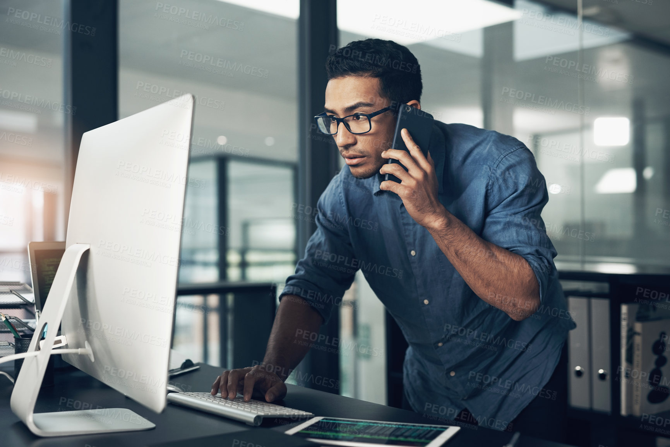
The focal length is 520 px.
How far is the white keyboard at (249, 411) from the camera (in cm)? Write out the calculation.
Endpoints: (168, 393), (307, 418)
Actual span: about 26.8 cm
Span in the image = sqrt((307 - 168)^2 + (418 - 393)^2) = 141 px
Distance = focal length * actual span / span in the image = 520 * 26.8 / 141 = 98.8 cm
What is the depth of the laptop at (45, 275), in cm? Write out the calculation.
Endpoints: (40, 241), (40, 311)
Actual span: about 18.7 cm
Span in the image = 311 - 241 = 70 px
Distance = focal length * actual span / span in the image = 520 * 18.7 / 70 = 138.9 cm
